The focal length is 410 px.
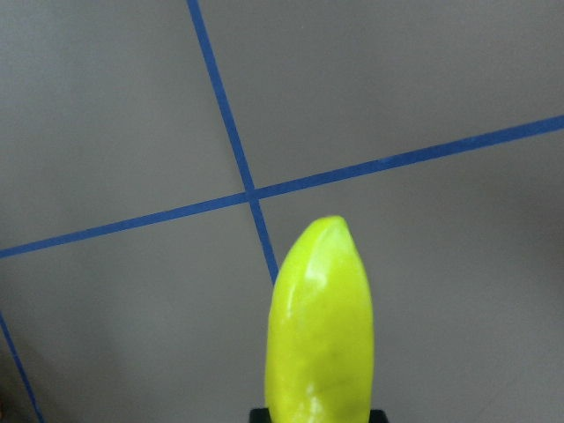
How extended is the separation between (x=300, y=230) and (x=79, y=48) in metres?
0.285

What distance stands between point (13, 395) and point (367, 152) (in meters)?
0.582

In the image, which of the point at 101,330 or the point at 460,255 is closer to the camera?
the point at 460,255

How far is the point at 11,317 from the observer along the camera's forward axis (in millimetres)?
526

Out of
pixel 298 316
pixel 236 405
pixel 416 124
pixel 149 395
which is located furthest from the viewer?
pixel 149 395

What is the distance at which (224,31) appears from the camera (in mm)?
355

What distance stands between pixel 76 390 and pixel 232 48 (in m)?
0.461

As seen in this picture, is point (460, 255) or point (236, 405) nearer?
point (460, 255)

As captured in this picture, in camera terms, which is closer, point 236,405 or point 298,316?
point 298,316

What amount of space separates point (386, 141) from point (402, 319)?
0.518ft

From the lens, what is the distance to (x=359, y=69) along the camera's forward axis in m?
0.327

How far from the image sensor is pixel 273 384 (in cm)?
13.8

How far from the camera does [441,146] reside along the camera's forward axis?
321mm

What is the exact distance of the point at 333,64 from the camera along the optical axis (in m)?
0.333

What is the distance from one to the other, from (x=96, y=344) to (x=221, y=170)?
0.913 ft

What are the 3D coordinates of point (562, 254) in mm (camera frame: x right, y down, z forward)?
(215, 34, 311)

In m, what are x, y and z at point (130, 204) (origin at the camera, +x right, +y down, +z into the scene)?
(-0.159, -0.006, 0.426)

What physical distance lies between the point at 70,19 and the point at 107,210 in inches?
7.61

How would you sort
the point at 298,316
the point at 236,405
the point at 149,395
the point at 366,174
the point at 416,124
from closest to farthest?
the point at 298,316
the point at 416,124
the point at 366,174
the point at 236,405
the point at 149,395

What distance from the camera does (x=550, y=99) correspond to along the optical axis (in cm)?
29.1

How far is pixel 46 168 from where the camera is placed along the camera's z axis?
452 millimetres

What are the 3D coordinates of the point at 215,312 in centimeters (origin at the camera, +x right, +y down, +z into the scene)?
(-7.0, 10.7, 42.4)

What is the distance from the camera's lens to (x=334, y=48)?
32.9 cm
